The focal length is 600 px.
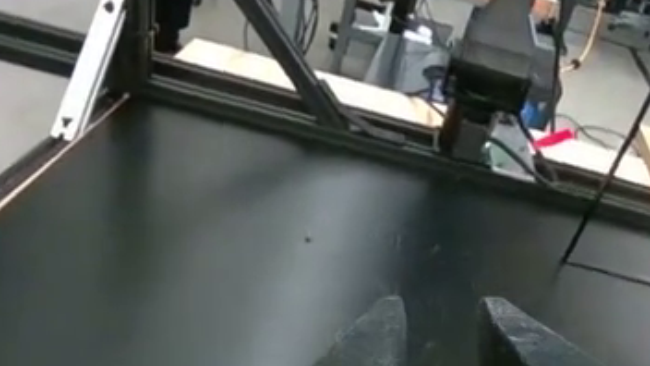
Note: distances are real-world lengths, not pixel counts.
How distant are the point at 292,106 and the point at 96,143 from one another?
0.668ft

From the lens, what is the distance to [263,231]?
19.93 inches

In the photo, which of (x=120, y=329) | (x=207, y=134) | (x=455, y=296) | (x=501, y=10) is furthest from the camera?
(x=207, y=134)

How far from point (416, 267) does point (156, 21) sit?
1.239 ft

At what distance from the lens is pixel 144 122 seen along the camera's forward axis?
2.070 feet

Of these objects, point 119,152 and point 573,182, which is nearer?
point 119,152

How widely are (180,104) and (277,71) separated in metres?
0.145

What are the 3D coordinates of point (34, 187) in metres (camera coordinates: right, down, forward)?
(-0.232, 0.005, 0.511)

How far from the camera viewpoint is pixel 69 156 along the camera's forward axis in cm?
55.7

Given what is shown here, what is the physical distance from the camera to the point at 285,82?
732 mm

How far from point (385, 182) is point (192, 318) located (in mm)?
264

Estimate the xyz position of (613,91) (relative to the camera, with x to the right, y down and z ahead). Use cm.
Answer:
(164.6, -52.6, 328.3)

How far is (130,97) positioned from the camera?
66.9cm

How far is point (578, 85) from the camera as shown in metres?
3.271

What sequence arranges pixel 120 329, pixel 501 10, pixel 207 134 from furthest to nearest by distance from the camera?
pixel 207 134, pixel 501 10, pixel 120 329

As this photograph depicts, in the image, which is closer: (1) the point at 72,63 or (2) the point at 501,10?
(2) the point at 501,10

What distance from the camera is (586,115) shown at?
292.1 cm

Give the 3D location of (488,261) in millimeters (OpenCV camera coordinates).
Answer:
(146, 70, 519)

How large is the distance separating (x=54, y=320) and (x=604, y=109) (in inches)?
123.90

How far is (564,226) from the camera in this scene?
23.25 inches

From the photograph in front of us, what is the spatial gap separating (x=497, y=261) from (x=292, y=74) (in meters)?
0.280

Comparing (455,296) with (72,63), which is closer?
(455,296)

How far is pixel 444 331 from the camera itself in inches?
17.23
